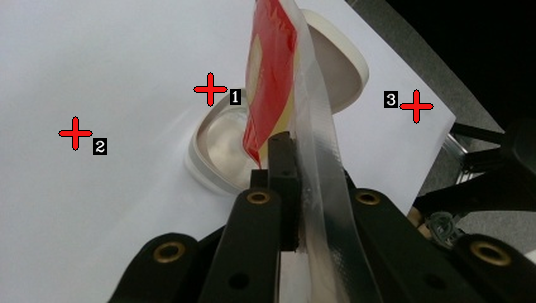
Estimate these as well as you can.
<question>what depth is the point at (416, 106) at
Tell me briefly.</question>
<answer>Close to 42.3 cm.</answer>
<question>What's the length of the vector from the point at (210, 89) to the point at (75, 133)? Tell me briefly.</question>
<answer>Roughly 14.2 cm.</answer>
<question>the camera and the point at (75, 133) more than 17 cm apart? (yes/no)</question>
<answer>Yes</answer>
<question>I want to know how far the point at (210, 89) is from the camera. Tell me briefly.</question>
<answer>Roughly 31.7 cm from the viewpoint.</answer>
